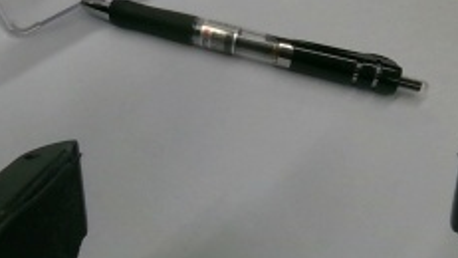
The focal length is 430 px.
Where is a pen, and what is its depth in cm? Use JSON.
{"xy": [365, 70], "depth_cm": 16.9}
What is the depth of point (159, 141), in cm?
16.2
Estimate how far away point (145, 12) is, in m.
0.185
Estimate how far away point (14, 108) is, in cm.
17.0
